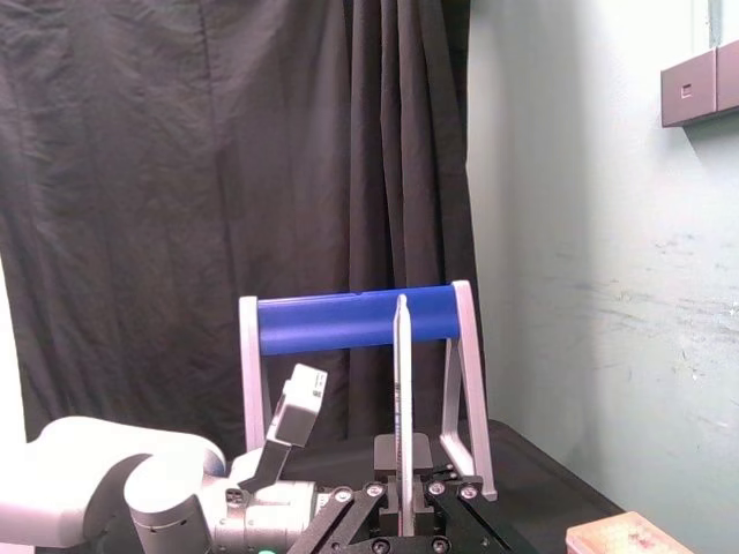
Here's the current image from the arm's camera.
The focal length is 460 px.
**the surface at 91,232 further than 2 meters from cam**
no

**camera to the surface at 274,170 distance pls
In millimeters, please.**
roughly 1231 millimeters

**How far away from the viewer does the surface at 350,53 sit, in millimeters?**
roughly 1137 millimeters

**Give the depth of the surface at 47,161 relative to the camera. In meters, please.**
roughly 1.301 meters

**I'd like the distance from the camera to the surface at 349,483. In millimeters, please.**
roughly 646 millimeters

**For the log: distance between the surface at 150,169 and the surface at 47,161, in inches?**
roughly 12.5 inches

